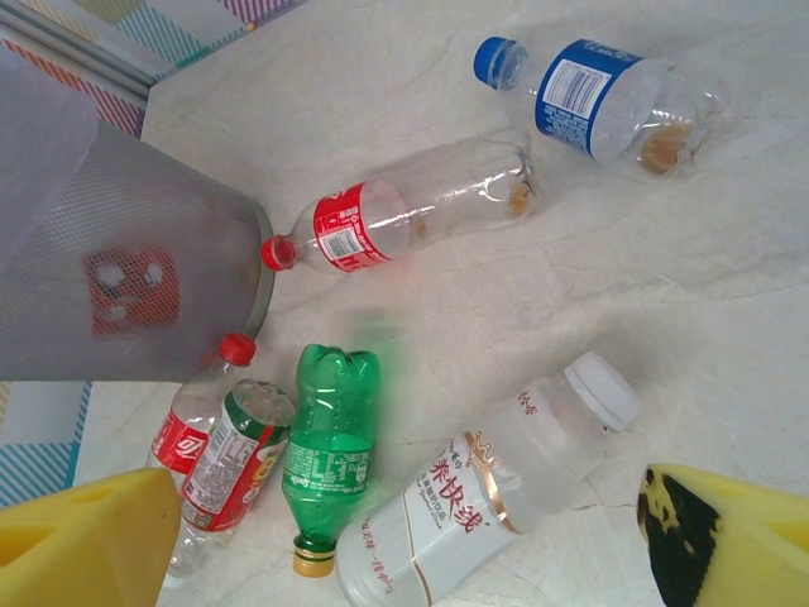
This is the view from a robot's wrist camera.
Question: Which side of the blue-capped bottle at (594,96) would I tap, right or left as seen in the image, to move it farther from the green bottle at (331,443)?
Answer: left

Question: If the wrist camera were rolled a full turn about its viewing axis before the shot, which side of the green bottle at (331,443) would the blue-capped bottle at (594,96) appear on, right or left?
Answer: right

